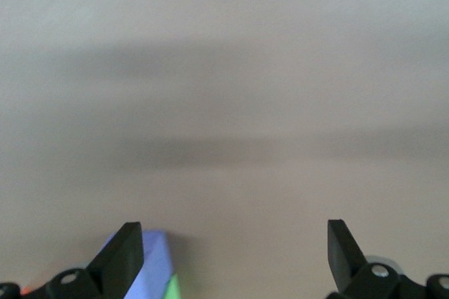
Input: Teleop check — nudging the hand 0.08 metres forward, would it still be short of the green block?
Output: yep
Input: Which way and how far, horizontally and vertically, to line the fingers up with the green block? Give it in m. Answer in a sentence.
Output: Correction is 0.083 metres to the left and 0.166 metres down.
